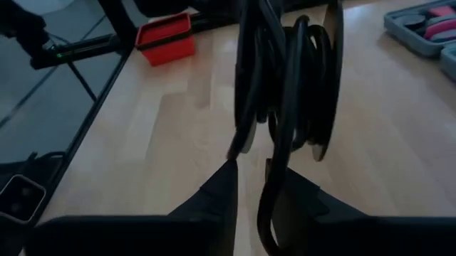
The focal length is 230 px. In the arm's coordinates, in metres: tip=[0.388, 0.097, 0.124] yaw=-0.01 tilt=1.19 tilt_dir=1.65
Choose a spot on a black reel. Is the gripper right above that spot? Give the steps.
Black reel: pixel (288, 64)
Where the gripper would land: (252, 168)
Offset right in the image ≈ 0.020 m
Offset up in the image ≈ 0.006 m
Image right, in the arm's axes = (cos(yaw), sin(yaw)) = (cos(-0.01), sin(-0.01)) = (1.000, -0.010)
Image up, in the arm's axes = (-sin(yaw), cos(yaw)) = (0.010, 1.000)
Move = offset right · image right + offset up · image up = 0.020 · (1.000, -0.010) + 0.006 · (0.010, 1.000) = (0.020, 0.006) m
Goal = tip + move = (0.388, 0.097) + (0.020, 0.006) = (0.408, 0.103) m
Distance to move = √(0.020² + 0.006²) = 0.021 m
Lined up (within 0.02 m)? 0.021 ≥ 0.02, so no
